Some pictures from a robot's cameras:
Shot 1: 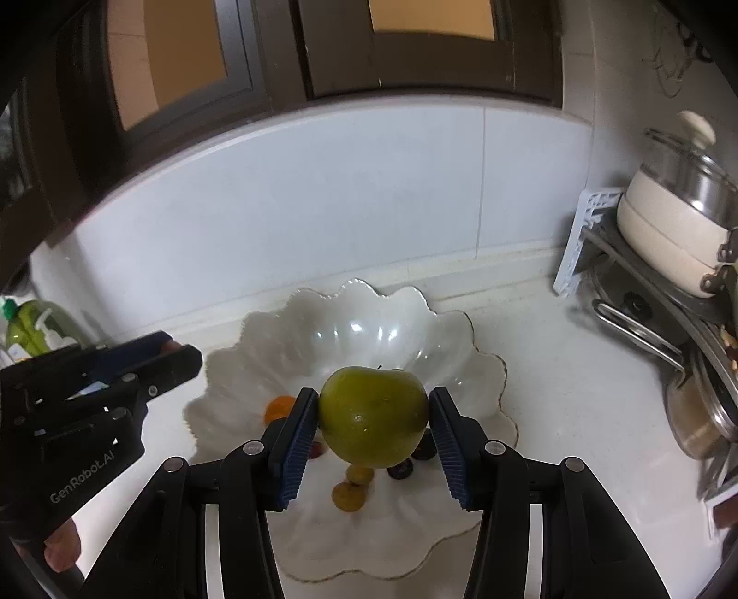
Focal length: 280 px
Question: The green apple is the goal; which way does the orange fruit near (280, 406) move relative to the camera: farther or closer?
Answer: closer

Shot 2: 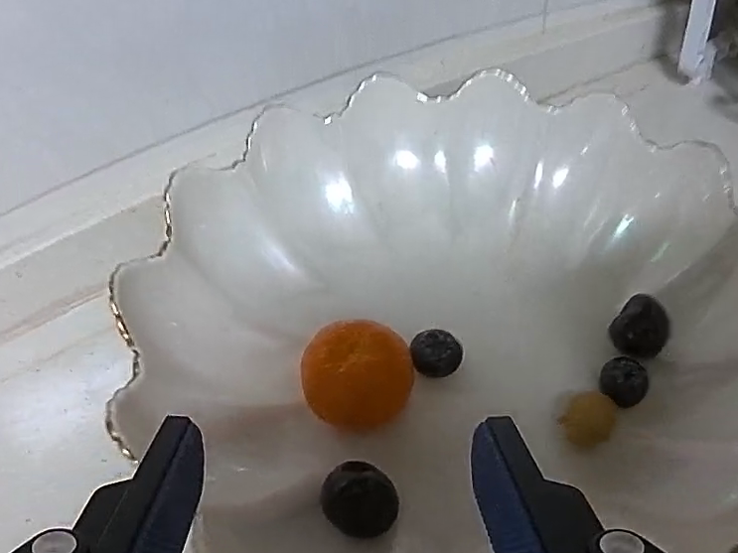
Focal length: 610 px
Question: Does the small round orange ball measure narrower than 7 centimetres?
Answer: Yes.

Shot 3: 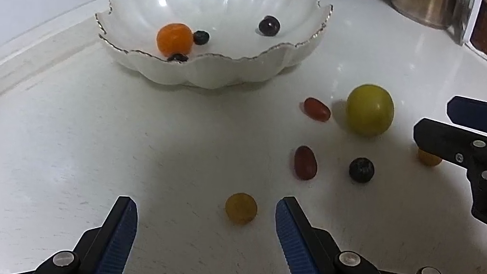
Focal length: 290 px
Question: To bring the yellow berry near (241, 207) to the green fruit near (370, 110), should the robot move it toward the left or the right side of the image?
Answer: right

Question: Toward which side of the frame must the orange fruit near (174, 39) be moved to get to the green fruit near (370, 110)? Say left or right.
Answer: right

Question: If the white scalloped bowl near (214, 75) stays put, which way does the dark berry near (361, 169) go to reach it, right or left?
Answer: left

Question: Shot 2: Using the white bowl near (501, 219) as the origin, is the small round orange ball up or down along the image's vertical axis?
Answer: down

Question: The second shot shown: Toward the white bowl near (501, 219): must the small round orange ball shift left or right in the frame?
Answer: right

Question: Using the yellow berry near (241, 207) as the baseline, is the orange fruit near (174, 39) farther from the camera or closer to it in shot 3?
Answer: farther

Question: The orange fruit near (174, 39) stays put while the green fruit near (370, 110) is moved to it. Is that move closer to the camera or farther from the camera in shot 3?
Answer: farther

